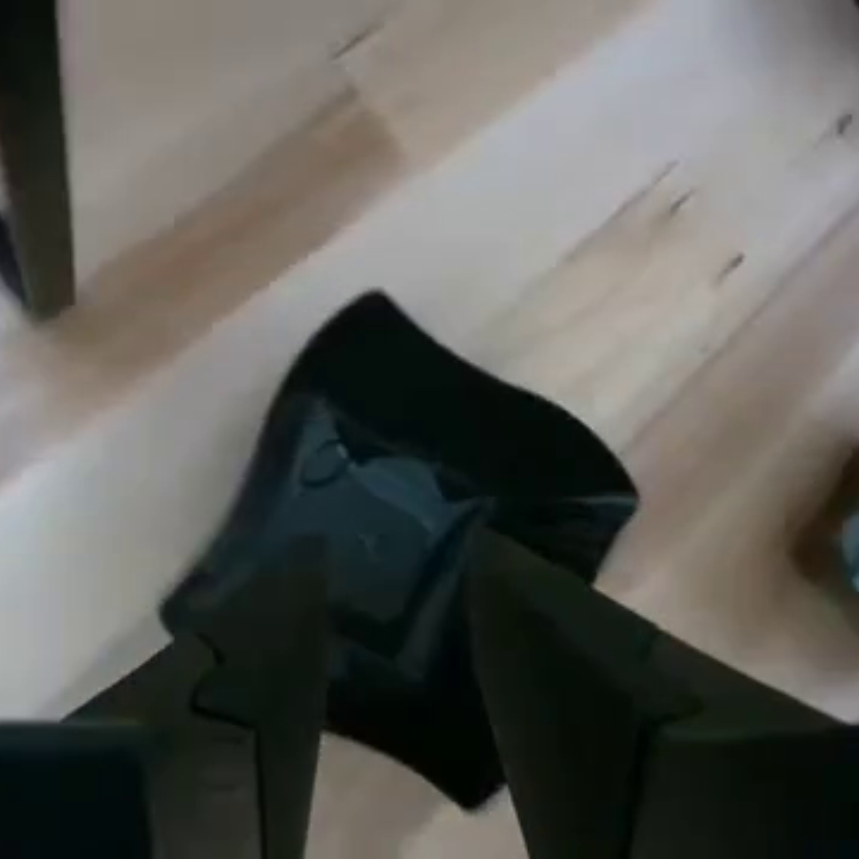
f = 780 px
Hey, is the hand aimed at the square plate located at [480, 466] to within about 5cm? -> Yes.
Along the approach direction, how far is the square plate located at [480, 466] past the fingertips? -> 6.1cm.
